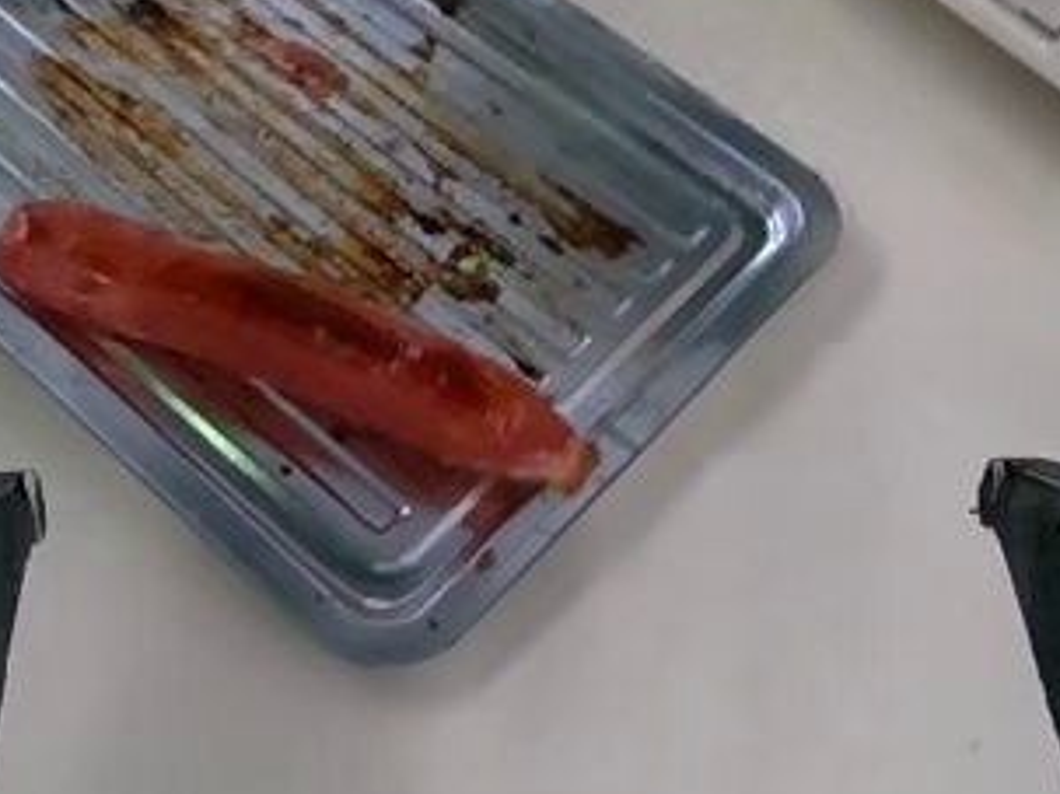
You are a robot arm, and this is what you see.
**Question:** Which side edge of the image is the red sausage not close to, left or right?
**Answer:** Right.

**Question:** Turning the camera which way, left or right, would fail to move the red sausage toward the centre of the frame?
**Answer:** Right.

